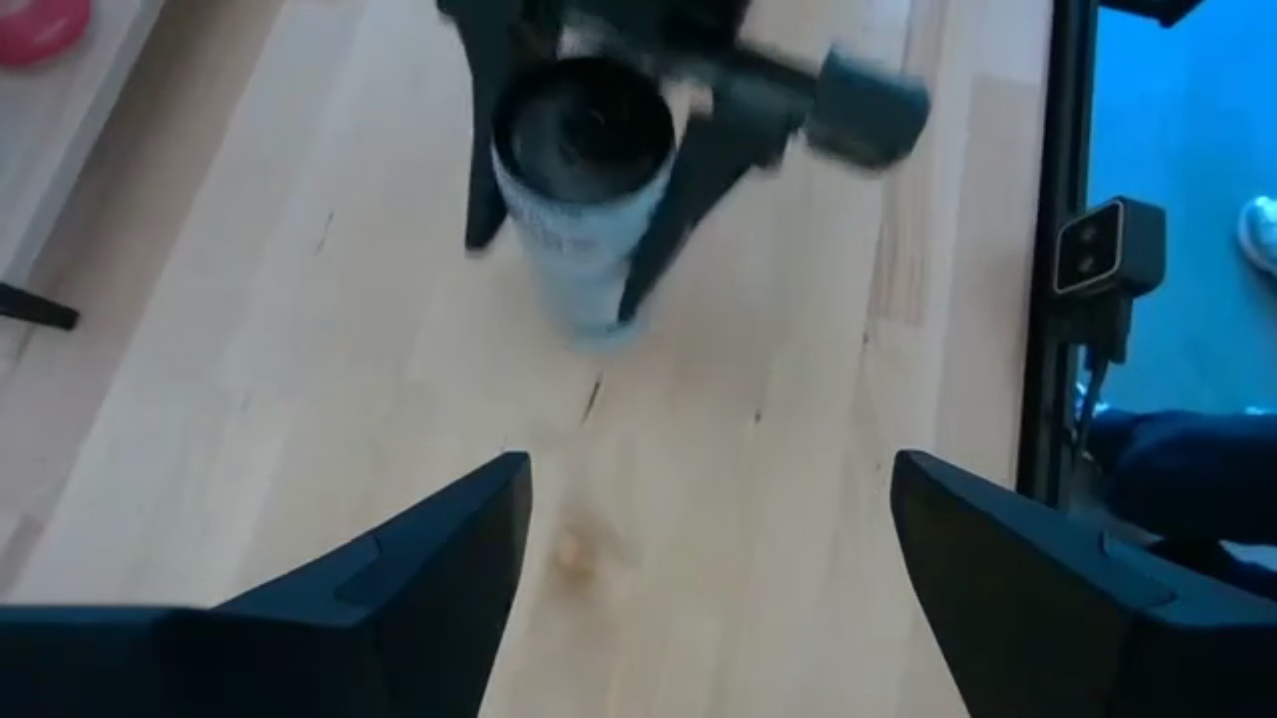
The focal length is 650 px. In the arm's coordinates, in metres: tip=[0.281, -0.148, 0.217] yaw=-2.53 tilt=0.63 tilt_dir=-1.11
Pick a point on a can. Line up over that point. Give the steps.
Can: at (583, 120)
Going straight down, the gripper lands at: (617, 524)
Error right in the picture ≈ -0.021 m
Error up in the picture ≈ 0.114 m
Picture right, in the arm's axes = (cos(yaw), sin(yaw)) = (cos(-2.53), sin(-2.53)) = (-0.819, -0.574)
Picture up, in the arm's axes = (-sin(yaw), cos(yaw)) = (0.574, -0.819)
Move = error right · picture right + error up · picture up = -0.021 · (-0.819, -0.574) + 0.114 · (0.574, -0.819) = (0.083, -0.081) m
Goal = tip + move = (0.281, -0.148) + (0.083, -0.081) = (0.364, -0.229) m
Distance to move = √(0.083² + (-0.081)²) = 0.116 m
Lined up already (within 0.02 m)? 0.116 ≥ 0.02, so no
